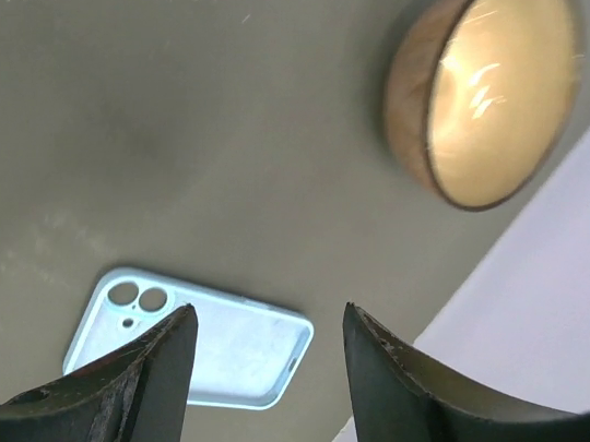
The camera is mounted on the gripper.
The fingertips would draw even with the phone after a forward move of 6.3 centimetres.
To center on the phone, the arm must translate left.
